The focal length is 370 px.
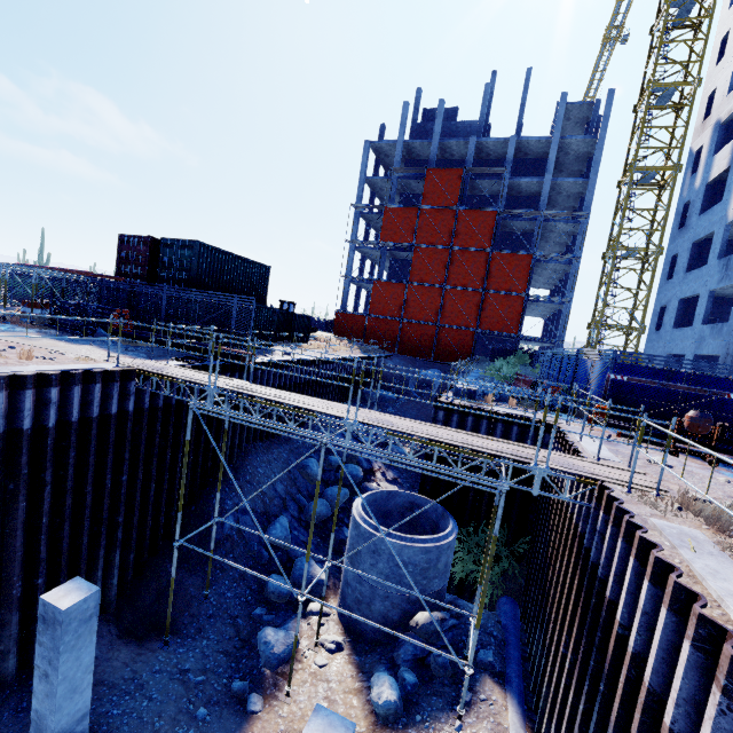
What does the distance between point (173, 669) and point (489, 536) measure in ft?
30.0

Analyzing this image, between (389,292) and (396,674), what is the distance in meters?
34.9

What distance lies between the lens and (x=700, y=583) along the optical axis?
157 inches

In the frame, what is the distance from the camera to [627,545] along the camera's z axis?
17.2 feet

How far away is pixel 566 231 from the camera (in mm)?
38875

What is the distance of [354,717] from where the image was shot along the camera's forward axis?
27.8 feet

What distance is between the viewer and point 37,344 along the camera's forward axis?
12.0 m

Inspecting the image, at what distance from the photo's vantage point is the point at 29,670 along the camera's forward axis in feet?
30.3

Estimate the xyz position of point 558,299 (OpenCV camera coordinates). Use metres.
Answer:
(18.24, -6.37, 34.84)

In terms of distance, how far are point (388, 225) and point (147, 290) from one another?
2756cm

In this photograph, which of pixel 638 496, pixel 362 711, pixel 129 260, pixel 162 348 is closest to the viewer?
pixel 638 496

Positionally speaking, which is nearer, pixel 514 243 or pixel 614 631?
pixel 614 631

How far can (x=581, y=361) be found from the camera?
16.3m

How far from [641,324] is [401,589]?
76.7 ft

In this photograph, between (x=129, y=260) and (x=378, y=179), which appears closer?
(x=129, y=260)

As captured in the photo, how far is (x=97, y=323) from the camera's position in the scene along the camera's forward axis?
1698cm

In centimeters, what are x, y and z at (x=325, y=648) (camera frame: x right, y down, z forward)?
(-117, 812, 1055)

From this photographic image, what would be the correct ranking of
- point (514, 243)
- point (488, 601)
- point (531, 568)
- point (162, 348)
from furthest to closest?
point (514, 243) → point (162, 348) → point (488, 601) → point (531, 568)

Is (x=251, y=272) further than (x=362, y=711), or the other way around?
(x=251, y=272)

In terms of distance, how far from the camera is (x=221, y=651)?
10477 mm

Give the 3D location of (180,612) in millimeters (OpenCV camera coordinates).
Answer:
(-5887, 7771, 11594)

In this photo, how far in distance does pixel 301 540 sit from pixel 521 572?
834 centimetres

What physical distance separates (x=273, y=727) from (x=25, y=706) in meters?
5.85
